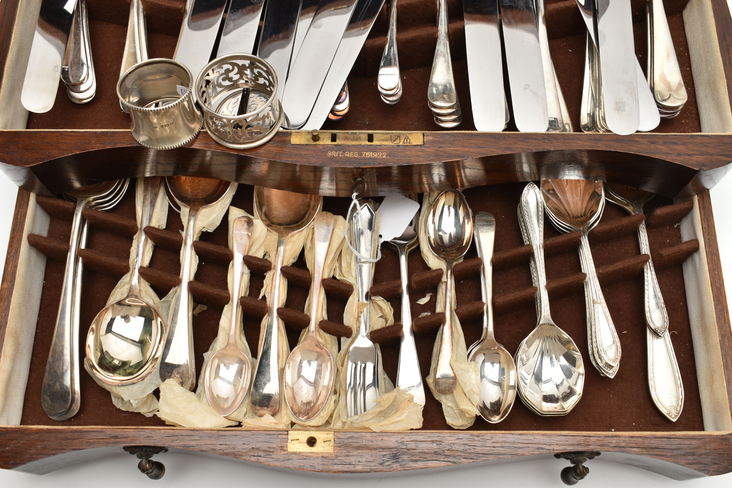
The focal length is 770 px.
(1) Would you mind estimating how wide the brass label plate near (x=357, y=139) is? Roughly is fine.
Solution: Approximately 8 millimetres.
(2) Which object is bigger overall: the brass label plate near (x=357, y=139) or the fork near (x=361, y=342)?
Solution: The fork.
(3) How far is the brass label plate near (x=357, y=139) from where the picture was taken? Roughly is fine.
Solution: Approximately 526 millimetres.
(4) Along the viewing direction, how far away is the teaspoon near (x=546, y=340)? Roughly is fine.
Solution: Approximately 525 millimetres.
